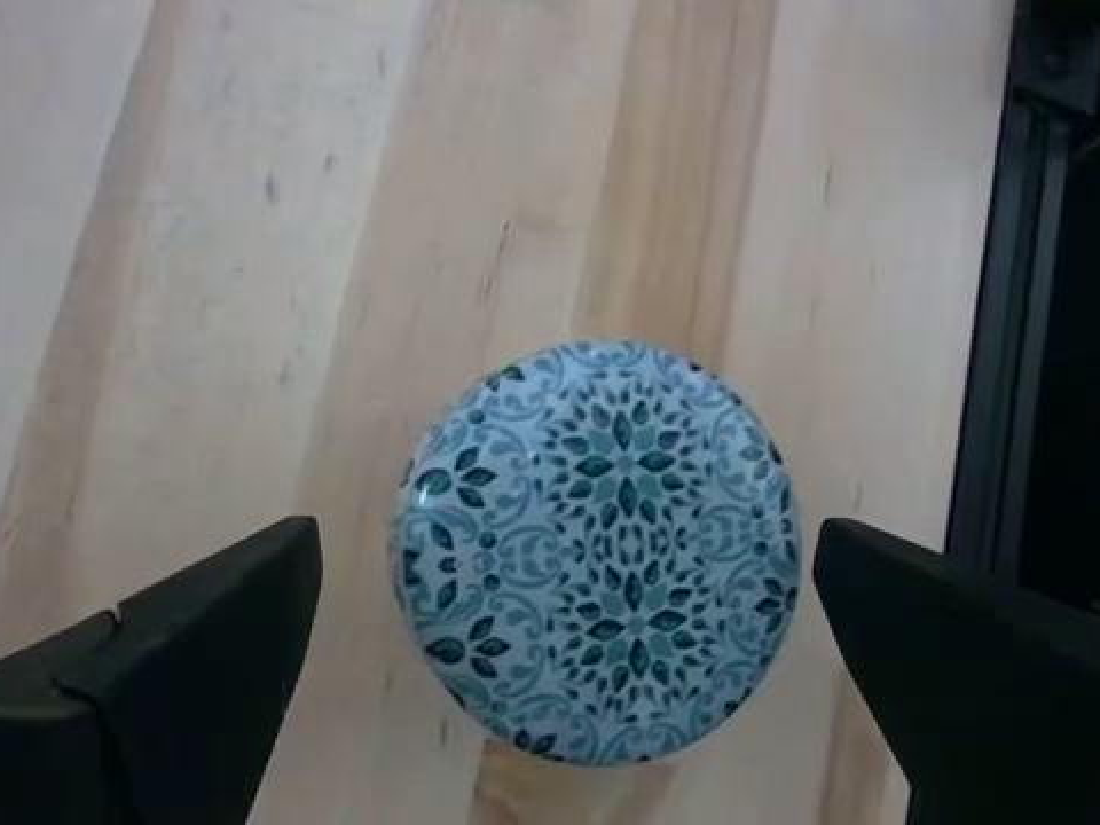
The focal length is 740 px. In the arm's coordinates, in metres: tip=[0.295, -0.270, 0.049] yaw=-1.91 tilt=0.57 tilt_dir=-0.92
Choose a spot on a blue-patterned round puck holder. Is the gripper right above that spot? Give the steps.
Blue-patterned round puck holder: pixel (603, 551)
Spot straight below the gripper: (574, 548)
Offset right in the picture ≈ 0.000 m
Offset up in the picture ≈ 0.001 m
Picture right, in the arm's axes = (cos(yaw), sin(yaw)) = (cos(-1.91), sin(-1.91)) = (-0.333, -0.943)
Picture up, in the arm's axes = (-sin(yaw), cos(yaw)) = (0.943, -0.333)
Move = offset right × picture right + offset up × picture up = 0.000 × (-0.333, -0.943) + 0.001 × (0.943, -0.333) = (0.001, 0.000) m
Goal = tip + move = (0.295, -0.270) + (0.001, 0.000) = (0.296, -0.270) m
Length of the move = √(0.001² + 0.000²) = 0.001 m
Lined up (within 0.02 m)? 0.001 < 0.02, so yes
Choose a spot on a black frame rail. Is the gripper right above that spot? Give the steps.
Black frame rail: pixel (1016, 301)
Spot straight below the gripper: (574, 548)
Offset right in the picture ≈ 0.123 m
Offset up in the picture ≈ 0.054 m
Picture right, in the arm's axes = (cos(yaw), sin(yaw)) = (cos(-1.91), sin(-1.91)) = (-0.333, -0.943)
Picture up, in the arm's axes = (-sin(yaw), cos(yaw)) = (0.943, -0.333)
Move = offset right × picture right + offset up × picture up = 0.123 × (-0.333, -0.943) + 0.054 × (0.943, -0.333) = (0.010, -0.134) m
Goal = tip + move = (0.295, -0.270) + (0.010, -0.134) = (0.305, -0.404) m
Length of the move = √(0.010² + (-0.134)²) = 0.134 m
Lined up (within 0.02 m)? 0.134 ≥ 0.02, so no
